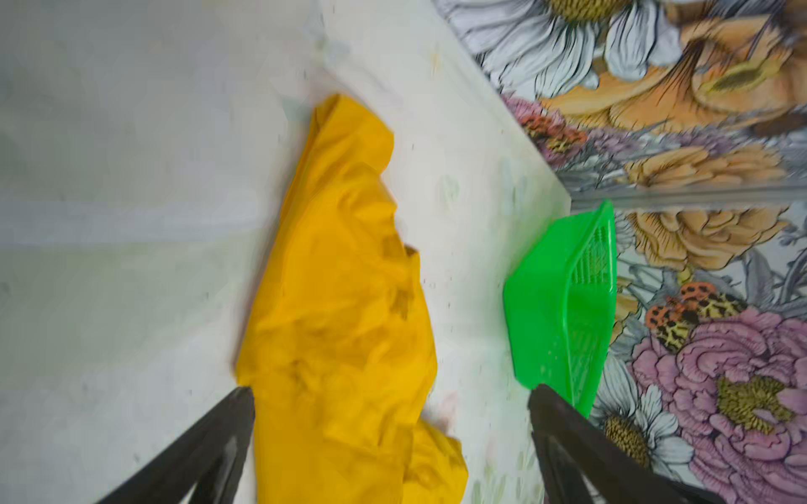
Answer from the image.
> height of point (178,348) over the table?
Approximately 0.000 m
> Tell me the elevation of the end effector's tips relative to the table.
Approximately 0.132 m
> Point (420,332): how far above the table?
Approximately 0.033 m
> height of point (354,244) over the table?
Approximately 0.021 m
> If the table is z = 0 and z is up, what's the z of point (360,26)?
Approximately 0.000 m
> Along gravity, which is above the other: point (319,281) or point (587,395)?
Point (587,395)
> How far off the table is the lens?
Approximately 0.198 m
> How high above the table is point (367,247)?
Approximately 0.021 m
